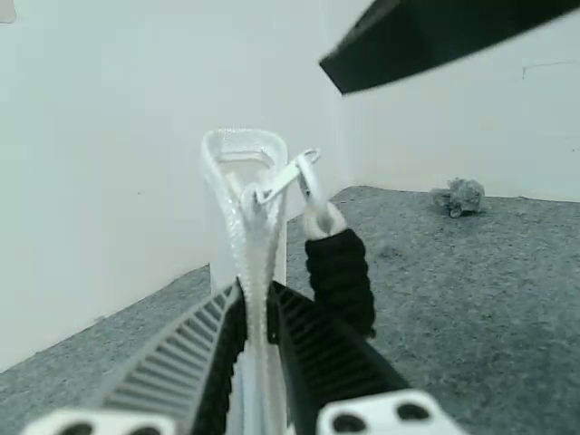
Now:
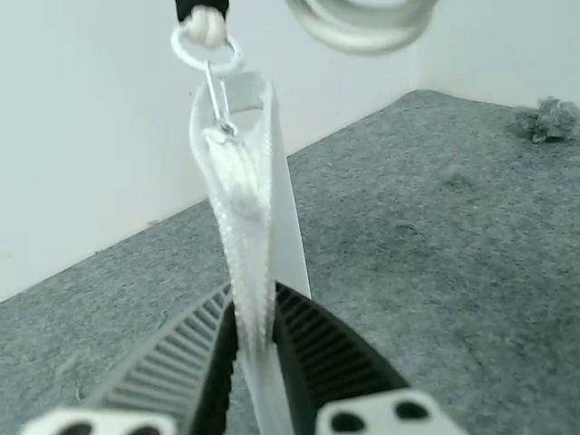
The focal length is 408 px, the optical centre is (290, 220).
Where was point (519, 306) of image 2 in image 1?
[451, 351]
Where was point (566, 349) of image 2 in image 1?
[496, 382]
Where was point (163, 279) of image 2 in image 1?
[106, 370]
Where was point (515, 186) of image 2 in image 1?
[439, 252]
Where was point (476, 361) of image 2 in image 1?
hidden
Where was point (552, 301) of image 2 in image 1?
[479, 342]
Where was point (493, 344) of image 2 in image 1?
[429, 386]
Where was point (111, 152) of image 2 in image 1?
[62, 254]
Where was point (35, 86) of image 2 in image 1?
out of view
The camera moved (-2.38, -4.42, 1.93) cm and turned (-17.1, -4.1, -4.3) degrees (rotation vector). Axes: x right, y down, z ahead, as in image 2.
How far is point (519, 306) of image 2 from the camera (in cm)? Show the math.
Match in image 1: (451, 351)
Lens distortion: small
Without the rotation = (451, 351) rotated by (17.1, 4.1, 4.3) degrees = (471, 239)
Parallax in y = 239 - 306 = -67 px
Pixels from centre = 239 - 220 = 19 px
Depth = (focal length * move down - pixels from centre * move ahead) / parallax = (408 * (-4.42) - 19 * 1.93) / (-67) = (-1803.36 - 36.67) / (-67) = -1840.03 / (-67) = 27.5 cm
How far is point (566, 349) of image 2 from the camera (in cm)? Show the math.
Match in image 1: (496, 382)
Lens distortion: small
Without the rotation = (496, 382) rotated by (17.1, 4.1, 4.3) degrees = (509, 271)
Parallax in y = 271 - 349 = -78 px
Pixels from centre = 271 - 220 = 51 px
Depth = (focal length * move down - pixels from centre * move ahead) / parallax = (408 * (-4.42) - 51 * 1.93) / (-78) = (-1803.36 - 98.43) / (-78) = -1901.79 / (-78) = 24.4 cm
